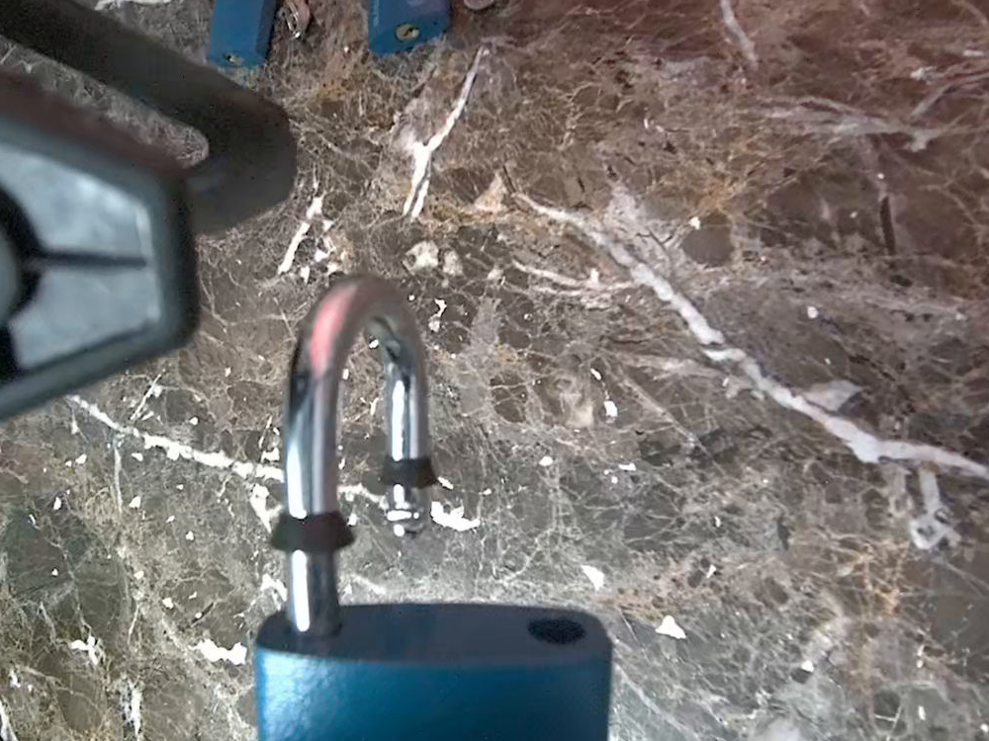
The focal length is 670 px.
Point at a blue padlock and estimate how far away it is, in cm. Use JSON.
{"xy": [434, 712], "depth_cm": 7.8}
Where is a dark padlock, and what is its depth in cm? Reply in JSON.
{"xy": [243, 8], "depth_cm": 33.3}
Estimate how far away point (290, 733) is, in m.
0.080
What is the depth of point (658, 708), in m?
0.215
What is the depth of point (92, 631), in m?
0.360
